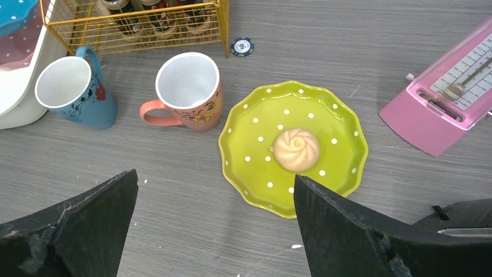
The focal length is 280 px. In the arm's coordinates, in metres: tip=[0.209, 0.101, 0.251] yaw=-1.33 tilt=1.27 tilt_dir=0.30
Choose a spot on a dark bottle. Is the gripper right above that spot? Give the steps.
Dark bottle: pixel (165, 23)
Going straight down, the gripper lands at: (248, 227)
Gap right in the image ≈ -0.112 m
Gap up in the image ≈ 0.297 m
Image right, in the arm's axes = (cos(yaw), sin(yaw)) = (cos(-1.33), sin(-1.33)) = (0.238, -0.971)
Image up, in the arm's axes = (-sin(yaw), cos(yaw)) = (0.971, 0.238)
Move = gap right × image right + gap up × image up = -0.112 × (0.238, -0.971) + 0.297 × (0.971, 0.238) = (0.262, 0.179) m
Target = tip + move = (0.209, 0.101) + (0.262, 0.179) = (0.471, 0.280) m
Distance to move = √(0.262² + 0.179²) = 0.317 m
Lined up (within 0.02 m)? 0.317 ≥ 0.02, so no
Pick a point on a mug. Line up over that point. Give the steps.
Mug: pixel (89, 111)
Going straight down, the gripper lands at: (248, 227)
Gap right in the image ≈ -0.212 m
Gap up in the image ≈ 0.152 m
Image right, in the arm's axes = (cos(yaw), sin(yaw)) = (cos(-1.33), sin(-1.33)) = (0.238, -0.971)
Image up, in the arm's axes = (-sin(yaw), cos(yaw)) = (0.971, 0.238)
Move = gap right × image right + gap up × image up = -0.212 × (0.238, -0.971) + 0.152 × (0.971, 0.238) = (0.097, 0.242) m
Target = tip + move = (0.209, 0.101) + (0.097, 0.242) = (0.306, 0.343) m
Distance to move = √(0.097² + 0.242²) = 0.261 m
Already lined up (within 0.02 m)? 0.261 ≥ 0.02, so no
